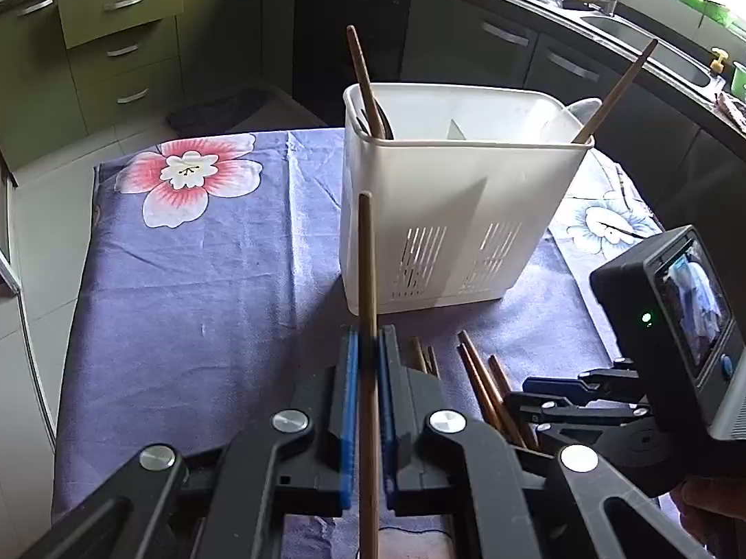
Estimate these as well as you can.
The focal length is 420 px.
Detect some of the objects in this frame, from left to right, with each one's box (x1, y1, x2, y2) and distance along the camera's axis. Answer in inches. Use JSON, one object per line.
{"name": "white plastic basket", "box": [340, 83, 593, 315], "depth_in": 8.9}
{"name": "metal sink", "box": [579, 13, 711, 88], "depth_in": 33.9}

